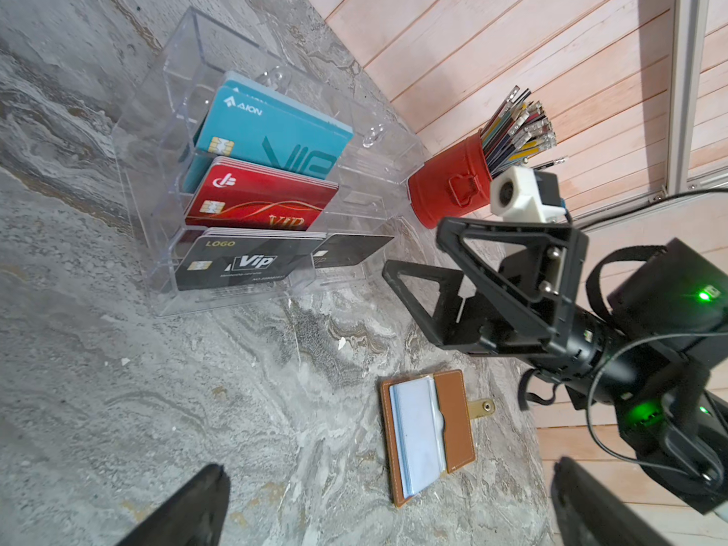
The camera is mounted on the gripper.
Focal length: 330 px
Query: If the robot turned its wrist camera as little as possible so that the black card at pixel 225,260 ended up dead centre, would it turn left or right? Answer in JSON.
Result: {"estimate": "left"}
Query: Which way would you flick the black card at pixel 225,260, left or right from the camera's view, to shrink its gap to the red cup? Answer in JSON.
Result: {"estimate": "right"}
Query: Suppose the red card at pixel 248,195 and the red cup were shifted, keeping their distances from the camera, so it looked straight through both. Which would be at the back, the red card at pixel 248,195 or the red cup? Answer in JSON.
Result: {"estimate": "the red cup"}
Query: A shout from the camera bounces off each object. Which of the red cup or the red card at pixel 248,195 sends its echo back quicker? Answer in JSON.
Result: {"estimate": "the red card"}
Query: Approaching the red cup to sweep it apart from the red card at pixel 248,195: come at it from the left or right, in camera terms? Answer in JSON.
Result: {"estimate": "left"}
